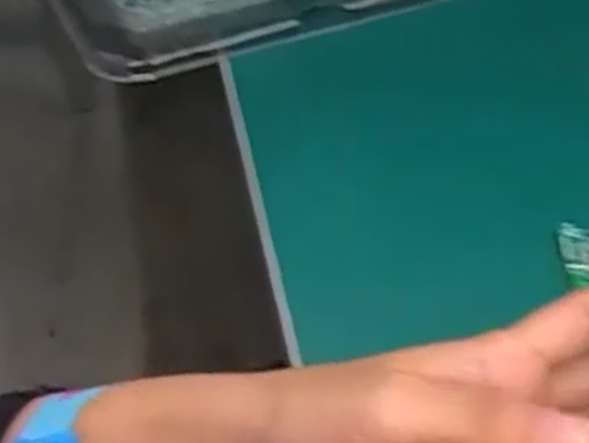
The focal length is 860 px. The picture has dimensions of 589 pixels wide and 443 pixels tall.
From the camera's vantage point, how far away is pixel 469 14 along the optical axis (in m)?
0.515

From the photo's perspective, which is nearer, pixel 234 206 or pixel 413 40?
pixel 413 40

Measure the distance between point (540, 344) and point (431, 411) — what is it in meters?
0.049

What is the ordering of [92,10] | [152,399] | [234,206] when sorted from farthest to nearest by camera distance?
[234,206]
[92,10]
[152,399]

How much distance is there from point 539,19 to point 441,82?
7.1 cm

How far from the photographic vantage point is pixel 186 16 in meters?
0.490

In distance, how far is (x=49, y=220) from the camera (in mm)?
1951

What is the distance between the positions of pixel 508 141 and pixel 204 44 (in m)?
0.217

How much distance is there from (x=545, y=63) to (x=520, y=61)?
16 mm

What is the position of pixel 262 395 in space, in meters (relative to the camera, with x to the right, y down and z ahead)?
(-0.009, 0.051, 0.259)

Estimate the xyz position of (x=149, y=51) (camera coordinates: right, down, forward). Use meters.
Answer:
(-0.075, -0.090, 0.456)

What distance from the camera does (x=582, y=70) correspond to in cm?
52.8

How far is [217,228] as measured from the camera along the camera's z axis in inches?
69.50

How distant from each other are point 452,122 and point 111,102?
122.0 centimetres

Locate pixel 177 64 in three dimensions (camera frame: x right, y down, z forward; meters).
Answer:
(-0.061, -0.084, 0.460)

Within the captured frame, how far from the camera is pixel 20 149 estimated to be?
1926mm

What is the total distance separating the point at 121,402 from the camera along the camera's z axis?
0.285 metres

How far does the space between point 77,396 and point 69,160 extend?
63.78 inches

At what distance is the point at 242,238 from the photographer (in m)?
1.759

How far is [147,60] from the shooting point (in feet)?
1.487

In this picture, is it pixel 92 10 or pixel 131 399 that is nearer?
pixel 131 399

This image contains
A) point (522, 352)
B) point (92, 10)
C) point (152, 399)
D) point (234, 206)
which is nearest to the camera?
point (522, 352)

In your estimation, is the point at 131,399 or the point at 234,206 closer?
the point at 131,399
